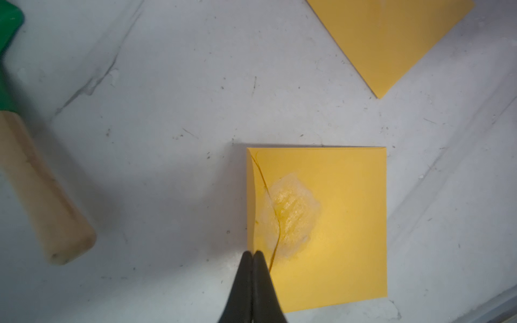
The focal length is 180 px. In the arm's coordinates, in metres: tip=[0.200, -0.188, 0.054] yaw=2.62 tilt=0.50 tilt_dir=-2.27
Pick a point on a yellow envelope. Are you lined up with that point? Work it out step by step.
Yellow envelope: at (335, 223)
Where the gripper would land: (249, 234)
Offset right in the picture: about 0.063 m
Offset up in the picture: about 0.006 m
Picture right, in the arm's axes = (cos(yaw), sin(yaw)) = (cos(2.62), sin(2.62)) = (-0.867, 0.498)
Picture up, in the arm's axes = (-sin(yaw), cos(yaw)) = (-0.498, -0.867)
Move = offset right * picture right + offset up * picture up = 0.063 * (-0.867, 0.498) + 0.006 * (-0.498, -0.867) = (-0.058, 0.026) m
Target = tip + move = (0.200, -0.188) + (-0.058, 0.026) = (0.142, -0.162) m
Length of the move = sqrt((-0.058)^2 + 0.026^2) = 0.064 m
Lined up (within 0.02 m)? 0.064 >= 0.02, so no
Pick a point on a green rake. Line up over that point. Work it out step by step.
Green rake: at (42, 190)
Where the gripper would land: (249, 234)
Offset right in the picture: about -0.119 m
Offset up in the picture: about 0.034 m
Picture right, in the arm's axes = (cos(yaw), sin(yaw)) = (cos(2.62), sin(2.62)) = (-0.867, 0.498)
Picture up, in the arm's axes = (-sin(yaw), cos(yaw)) = (-0.498, -0.867)
Move = offset right * picture right + offset up * picture up = -0.119 * (-0.867, 0.498) + 0.034 * (-0.498, -0.867) = (0.086, -0.089) m
Target = tip + move = (0.200, -0.188) + (0.086, -0.089) = (0.286, -0.277) m
Length of the move = sqrt(0.086^2 + (-0.089)^2) = 0.124 m
Lined up already (within 0.02 m)? 0.124 >= 0.02, so no
